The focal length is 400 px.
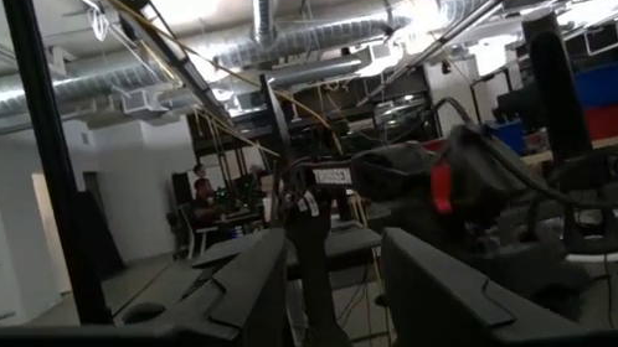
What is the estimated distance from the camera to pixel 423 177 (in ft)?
1.301

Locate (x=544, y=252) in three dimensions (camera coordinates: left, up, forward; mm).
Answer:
(-191, -64, 333)

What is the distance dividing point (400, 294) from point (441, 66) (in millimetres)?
6098

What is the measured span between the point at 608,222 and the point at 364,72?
4154 millimetres

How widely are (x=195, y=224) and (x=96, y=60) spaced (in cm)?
243.0

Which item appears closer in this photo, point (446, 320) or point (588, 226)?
point (446, 320)

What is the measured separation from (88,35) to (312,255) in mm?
4086

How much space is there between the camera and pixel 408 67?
571.9 centimetres

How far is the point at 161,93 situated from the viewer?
203.44 inches

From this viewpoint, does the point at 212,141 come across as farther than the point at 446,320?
Yes

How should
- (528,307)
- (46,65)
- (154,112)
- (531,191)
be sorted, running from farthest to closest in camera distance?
(154,112) → (46,65) → (531,191) → (528,307)

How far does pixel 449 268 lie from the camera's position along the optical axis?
80 mm

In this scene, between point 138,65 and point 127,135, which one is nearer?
point 138,65

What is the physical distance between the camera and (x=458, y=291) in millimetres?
70

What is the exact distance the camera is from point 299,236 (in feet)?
2.108

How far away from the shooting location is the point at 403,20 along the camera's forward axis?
4628 mm

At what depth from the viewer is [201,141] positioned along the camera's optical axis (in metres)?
5.653

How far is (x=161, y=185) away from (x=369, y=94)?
3.177 meters

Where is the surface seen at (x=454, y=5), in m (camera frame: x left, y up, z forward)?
(-1.618, 1.873, 4.545)

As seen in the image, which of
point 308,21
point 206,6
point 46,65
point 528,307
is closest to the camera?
point 528,307

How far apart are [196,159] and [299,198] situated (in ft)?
17.211

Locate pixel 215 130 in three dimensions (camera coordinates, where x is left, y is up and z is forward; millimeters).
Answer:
(1325, 603, 5659)

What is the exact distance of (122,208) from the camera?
5.529 meters
